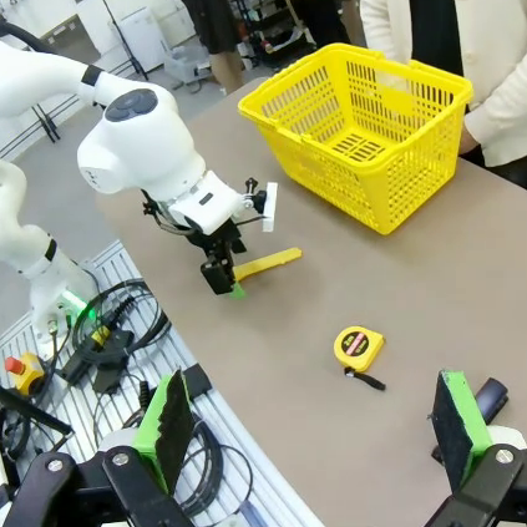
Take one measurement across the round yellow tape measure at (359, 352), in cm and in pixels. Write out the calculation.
Actual span ≈ 7.4 cm
Opposite edges: (358, 326), (360, 379)
Span in pixels = √((360 - 358)² + (379 - 326)²) = 53 px
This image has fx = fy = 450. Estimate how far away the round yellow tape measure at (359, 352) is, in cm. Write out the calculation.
Depth = focal length · actual span / span in pixels = 450 · 7.4 / 53 = 62.8 cm
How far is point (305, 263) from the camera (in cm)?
75.3
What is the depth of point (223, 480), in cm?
68.5
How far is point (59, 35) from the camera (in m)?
3.503
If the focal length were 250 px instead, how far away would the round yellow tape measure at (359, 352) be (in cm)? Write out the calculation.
Depth = focal length · actual span / span in pixels = 250 · 7.4 / 53 = 34.9 cm
